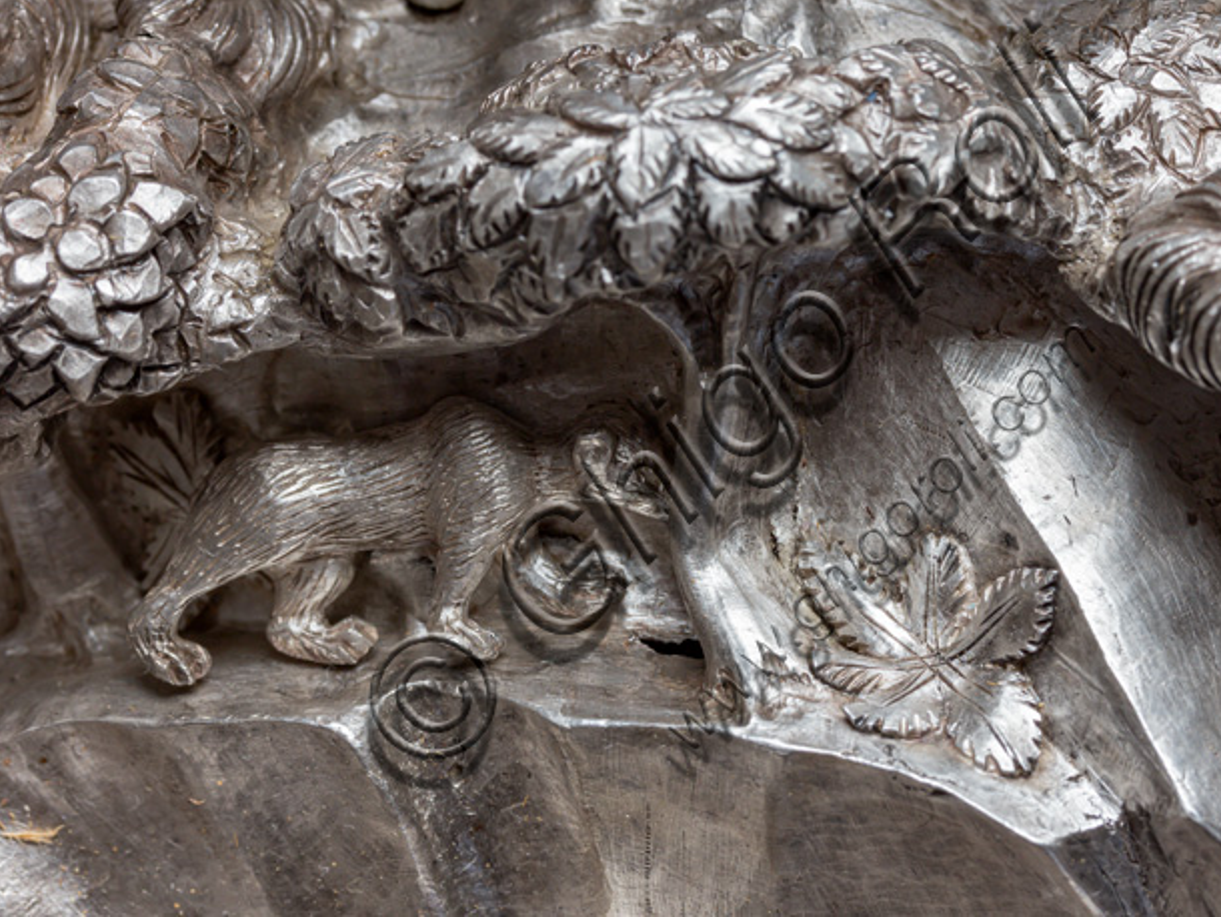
**Estimate the physical length of the small carved animal in background @ (349, 519) from the picture.**
Roughly 2.5 inches.

**Would a ruler show the ivy leaf carving @ (939, 653) as wider than 2 inches? Write 1 for yes and 0 for no.**
0

**Depth of the ivy leaf carving @ (939, 653) from the viewer?**
The depth is 10.1 inches.

**What is the Euclidean distance between the small carved animal in background @ (349, 519) and the ivy leaf carving @ (939, 653)?**
Looks like 2.9 inches.

